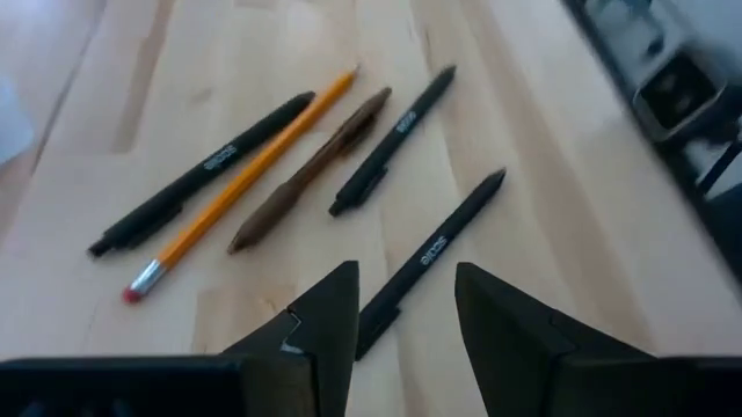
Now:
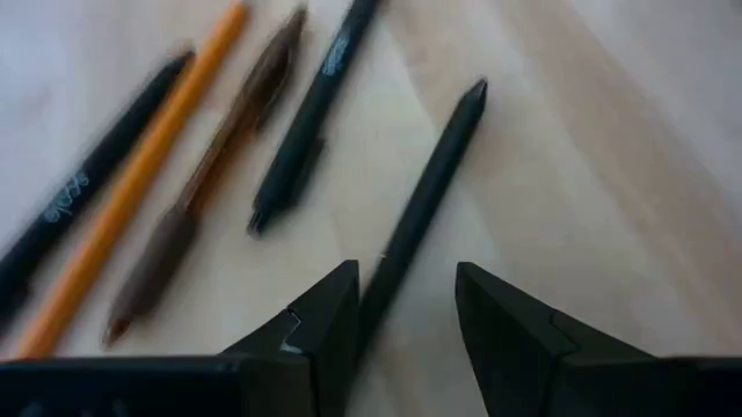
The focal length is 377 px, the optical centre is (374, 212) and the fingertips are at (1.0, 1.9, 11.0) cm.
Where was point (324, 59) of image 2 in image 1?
[398, 122]
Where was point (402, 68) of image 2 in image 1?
[443, 142]
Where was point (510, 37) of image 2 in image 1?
[511, 141]
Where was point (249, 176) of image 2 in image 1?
[335, 180]
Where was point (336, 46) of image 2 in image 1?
[409, 116]
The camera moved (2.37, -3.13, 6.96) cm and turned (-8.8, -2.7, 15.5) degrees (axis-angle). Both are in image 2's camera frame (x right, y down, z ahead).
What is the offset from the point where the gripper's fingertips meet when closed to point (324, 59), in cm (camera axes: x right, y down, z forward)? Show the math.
Match in image 1: (398, 122)
Lens distortion: small
With the camera's turn undone = (398, 122) rotated by (8.8, 2.7, -15.5) degrees = (383, 52)
Parallax in x = 383 - 324 = 59 px
Pixels from centre = 383 - 374 = 9 px
Depth = (focal length * move right - pixels from centre * move ahead) / parallax = (377 * 2.37 - 9 * 6.96) / 59 = (893.49 - 62.64) / 59 = 830.85 / 59 = 14.1 cm
Right of the camera = (x - centre x) * depth / focal length = (324 - 374) * 14.1 / 377 = -1.9 cm
Down from the camera = (y - centre y) * depth / focal length = (59 - 212) * 14.1 / 377 = -5.7 cm
From the fingertips = (right, down, depth) - fingertips = (-1.9, -5.7, 14.1) - (1.0, 1.9, 11.0) = (-2.9, -7.6, 3.1) cm
Between the fingers? no
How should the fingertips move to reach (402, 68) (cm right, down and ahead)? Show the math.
Match in image 1: (443, 142)
Lens distortion: small
With the camera's turn undone = (443, 142) rotated by (8.8, 2.7, -15.5) degrees = (434, 60)
Parallax in x = 434 - 402 = 32 px
Pixels from centre = 434 - 374 = 60 px
Depth = (focal length * move right - pixels from centre * move ahead) / parallax = (377 * 2.37 - 60 * 6.96) / 32 = (893.49 - 417.6) / 32 = 475.89 / 32 = 14.9 cm
Right of the camera = (x - centre x) * depth / focal length = (402 - 374) * 14.9 / 377 = 1.1 cm
Down from the camera = (y - centre y) * depth / focal length = (68 - 212) * 14.9 / 377 = -5.7 cm
From the fingertips = (right, down, depth) - fingertips = (1.1, -5.7, 14.9) - (1.0, 1.9, 11.0) = (0.1, -7.6, 3.9) cm
Between the fingers? no
